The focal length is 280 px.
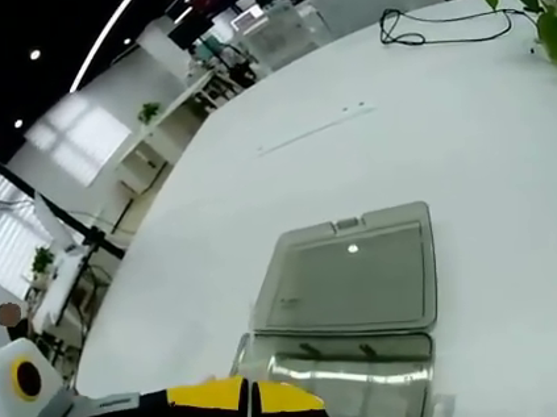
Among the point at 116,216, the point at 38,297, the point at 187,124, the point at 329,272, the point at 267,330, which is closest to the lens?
the point at 267,330

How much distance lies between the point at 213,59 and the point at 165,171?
2.048 m

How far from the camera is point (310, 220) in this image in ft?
1.131

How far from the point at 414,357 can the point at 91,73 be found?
6.397m

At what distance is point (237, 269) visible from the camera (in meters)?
0.368

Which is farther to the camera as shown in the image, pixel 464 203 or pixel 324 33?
pixel 324 33

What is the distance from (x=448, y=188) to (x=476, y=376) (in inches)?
7.16

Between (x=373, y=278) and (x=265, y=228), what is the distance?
0.203 meters

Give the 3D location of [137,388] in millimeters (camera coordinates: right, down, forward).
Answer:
(-215, 272, 322)

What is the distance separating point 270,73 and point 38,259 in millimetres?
3040

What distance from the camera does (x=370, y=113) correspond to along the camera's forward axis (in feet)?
1.383

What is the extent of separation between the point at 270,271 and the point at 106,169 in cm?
515.7

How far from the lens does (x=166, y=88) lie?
552.9 centimetres

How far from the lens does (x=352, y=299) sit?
21.1cm

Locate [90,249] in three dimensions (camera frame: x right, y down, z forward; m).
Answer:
(-0.571, 0.105, 0.705)

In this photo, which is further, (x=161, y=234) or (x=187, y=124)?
(x=187, y=124)

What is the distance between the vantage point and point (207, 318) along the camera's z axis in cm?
33.7

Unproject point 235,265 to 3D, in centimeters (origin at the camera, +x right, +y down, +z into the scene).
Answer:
(-6.0, 7.8, 37.6)

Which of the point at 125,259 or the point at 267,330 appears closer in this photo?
the point at 267,330

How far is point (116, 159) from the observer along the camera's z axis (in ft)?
14.784

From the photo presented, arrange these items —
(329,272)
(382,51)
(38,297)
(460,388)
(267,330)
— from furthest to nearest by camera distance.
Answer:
(38,297) > (382,51) > (329,272) > (267,330) > (460,388)

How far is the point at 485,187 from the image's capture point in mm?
222

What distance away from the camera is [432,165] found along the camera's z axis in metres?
0.281
